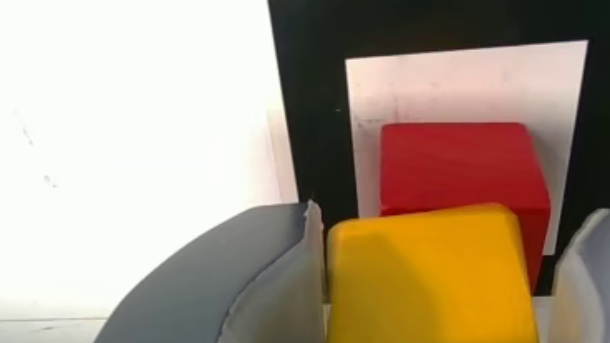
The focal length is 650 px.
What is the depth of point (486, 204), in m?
0.145
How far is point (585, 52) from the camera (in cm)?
16.3
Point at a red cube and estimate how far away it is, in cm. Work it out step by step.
Pixel: (464, 178)
Opposite edges: (380, 203), (549, 203)
Apparent span = 549 - 380 = 169 px
Physical span ≈ 3.9 cm
Distance from the camera = focal length * physical span / apparent span = 650 * 3.9 / 169 = 15.0 cm
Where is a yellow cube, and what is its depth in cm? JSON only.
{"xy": [431, 318], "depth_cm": 11.8}
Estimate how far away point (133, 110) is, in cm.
18.3
